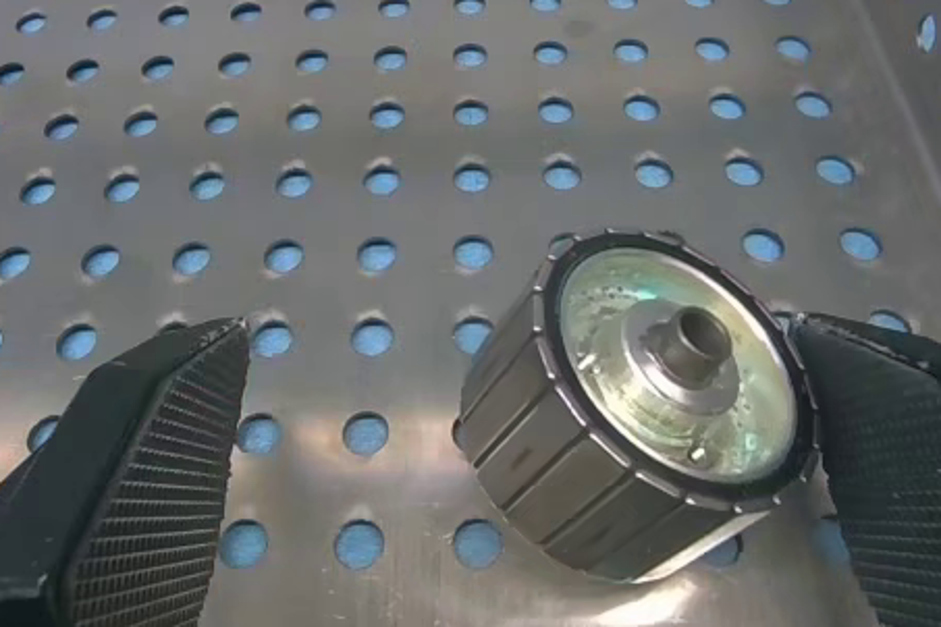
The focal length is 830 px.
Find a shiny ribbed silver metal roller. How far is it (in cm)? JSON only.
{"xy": [638, 418], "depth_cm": 9.4}
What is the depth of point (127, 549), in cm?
6.7
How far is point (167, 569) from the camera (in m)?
0.074
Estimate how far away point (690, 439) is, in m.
0.094
